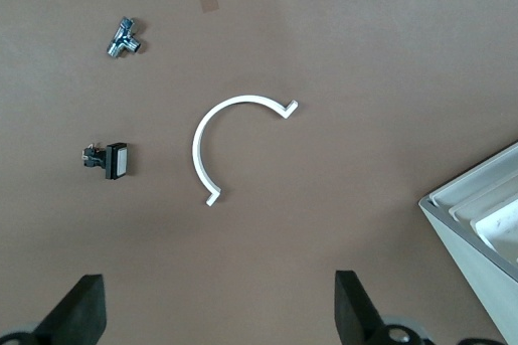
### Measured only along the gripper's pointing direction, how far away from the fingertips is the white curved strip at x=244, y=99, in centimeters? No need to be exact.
41 centimeters.

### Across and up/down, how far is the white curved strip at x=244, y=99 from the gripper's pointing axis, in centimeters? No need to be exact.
Right: 1 centimeter, then up: 8 centimeters.

